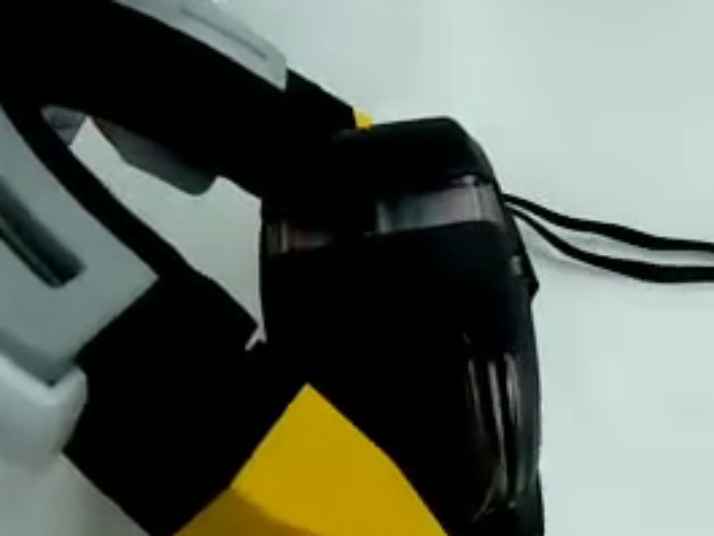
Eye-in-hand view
Compute the depth of pixel (33, 502) in camera coordinates. Give it in cm.
15 cm
Compute the depth of pixel (103, 165) in camera coordinates. Give it in cm.
29 cm
Compute the depth of pixel (612, 399) in camera coordinates. Give it in cm.
14 cm
Compute the depth of pixel (685, 243) in camera coordinates. Give it in cm.
17 cm
Compute the depth of pixel (198, 44) in camera coordinates. Give it in cm.
12 cm
Compute the depth of pixel (241, 246) in camera coordinates. Give it in cm.
21 cm
Estimate the camera's range to pixel (677, 197). Give it in cm.
19 cm
How distant is pixel (198, 44) from pixel (685, 243) in cm?
16 cm
